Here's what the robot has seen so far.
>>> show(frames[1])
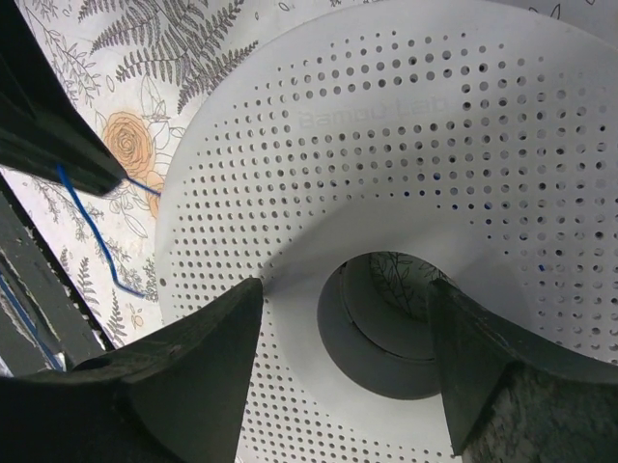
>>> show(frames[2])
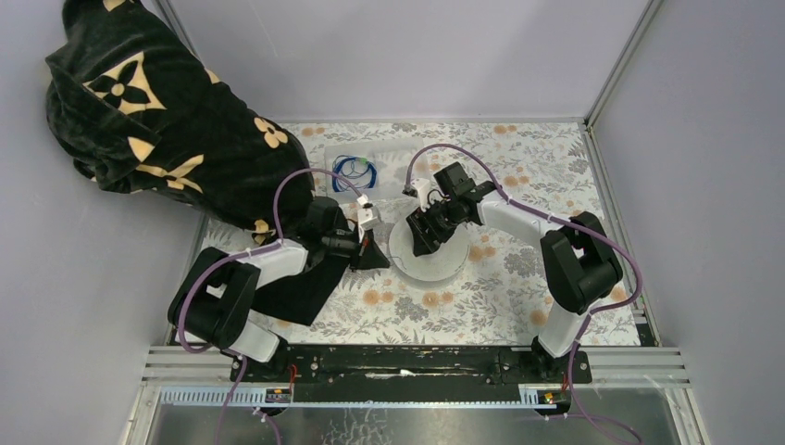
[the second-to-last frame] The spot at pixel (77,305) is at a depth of 31.7 cm.
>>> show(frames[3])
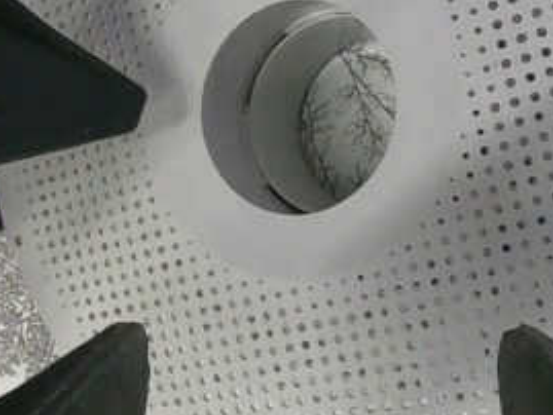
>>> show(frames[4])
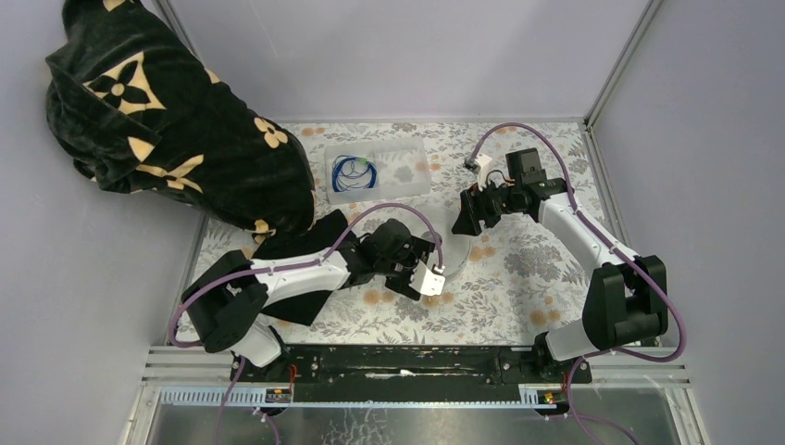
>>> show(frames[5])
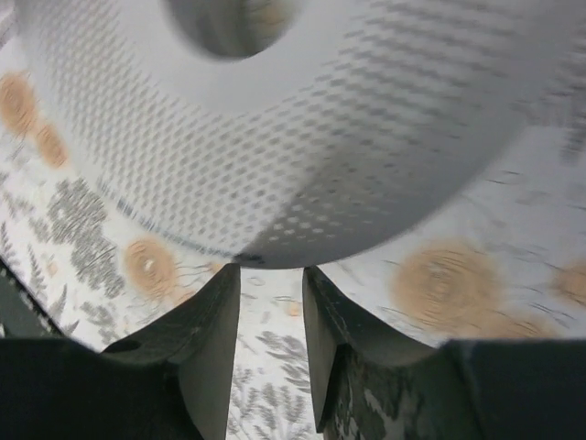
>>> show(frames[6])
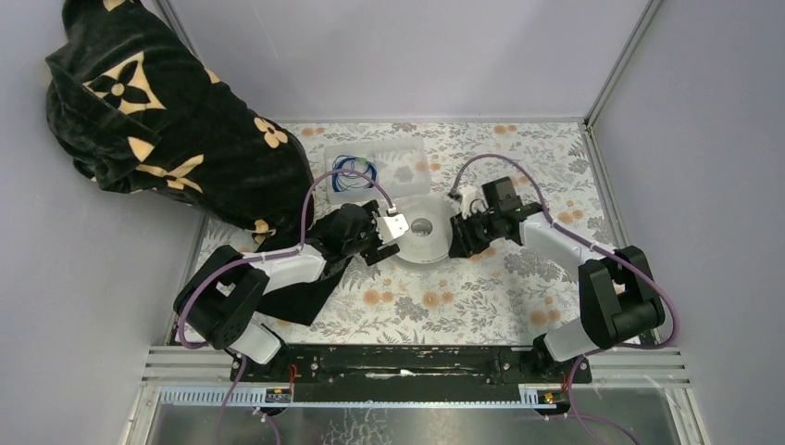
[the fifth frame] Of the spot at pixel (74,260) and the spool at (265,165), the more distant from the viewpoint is the spot at pixel (74,260).
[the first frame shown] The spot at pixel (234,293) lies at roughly 12.6 cm from the camera.
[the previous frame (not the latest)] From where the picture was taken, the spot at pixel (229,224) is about 13.6 cm away.
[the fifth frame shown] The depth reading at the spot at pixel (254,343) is 23.3 cm.
